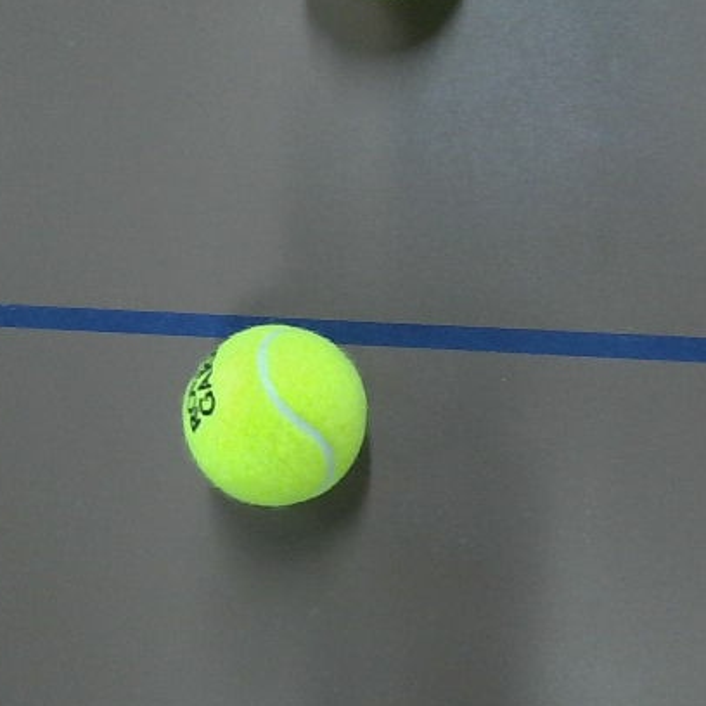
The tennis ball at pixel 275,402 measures 0.066 meters across.
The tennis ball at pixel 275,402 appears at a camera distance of 0.274 meters.
